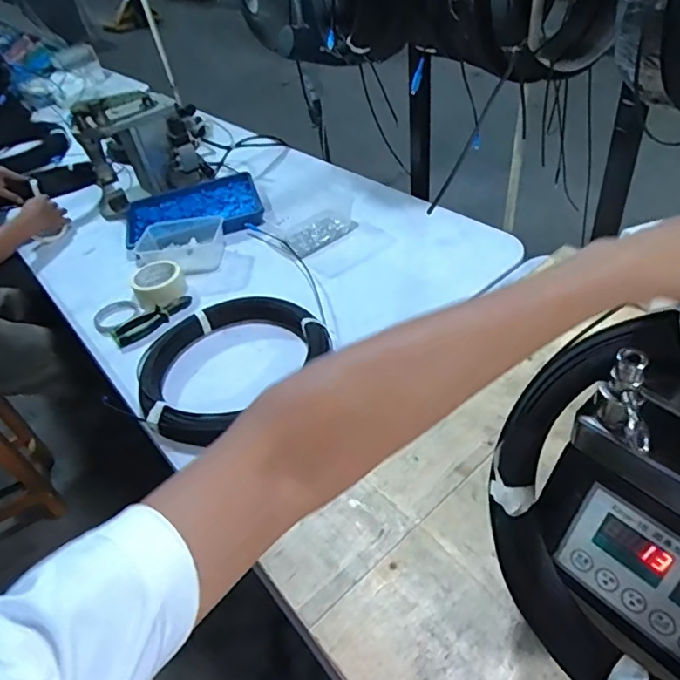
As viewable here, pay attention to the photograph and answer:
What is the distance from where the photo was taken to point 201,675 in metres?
1.231

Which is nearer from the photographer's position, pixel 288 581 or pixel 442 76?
pixel 288 581

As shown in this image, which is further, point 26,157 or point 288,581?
point 26,157

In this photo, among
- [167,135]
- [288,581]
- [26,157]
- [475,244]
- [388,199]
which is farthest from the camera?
[26,157]

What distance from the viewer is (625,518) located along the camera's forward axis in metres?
0.422

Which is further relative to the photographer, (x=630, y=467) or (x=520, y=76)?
(x=520, y=76)

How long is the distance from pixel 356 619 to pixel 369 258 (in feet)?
2.323

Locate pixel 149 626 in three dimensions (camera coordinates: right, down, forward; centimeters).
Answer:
(-7.9, 11.9, 22.7)

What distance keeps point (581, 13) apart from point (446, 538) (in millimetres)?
884

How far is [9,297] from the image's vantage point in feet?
4.931

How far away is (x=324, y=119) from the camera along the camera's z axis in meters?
2.623

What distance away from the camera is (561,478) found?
1.506ft

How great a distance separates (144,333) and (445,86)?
79.4 cm

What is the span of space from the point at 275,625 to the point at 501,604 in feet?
2.885

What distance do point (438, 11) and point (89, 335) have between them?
835mm

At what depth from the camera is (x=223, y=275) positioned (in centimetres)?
114.0

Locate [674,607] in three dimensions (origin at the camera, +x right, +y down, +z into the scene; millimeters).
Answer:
(251, 200, 403)

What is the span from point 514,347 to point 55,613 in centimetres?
26.9

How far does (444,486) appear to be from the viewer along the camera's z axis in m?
0.654

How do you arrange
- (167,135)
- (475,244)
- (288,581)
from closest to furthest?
(288,581) < (475,244) < (167,135)

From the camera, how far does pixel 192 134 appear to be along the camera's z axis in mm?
1398

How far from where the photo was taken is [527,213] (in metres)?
1.517

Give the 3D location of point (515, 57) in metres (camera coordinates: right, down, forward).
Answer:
(0.250, -0.403, 0.740)
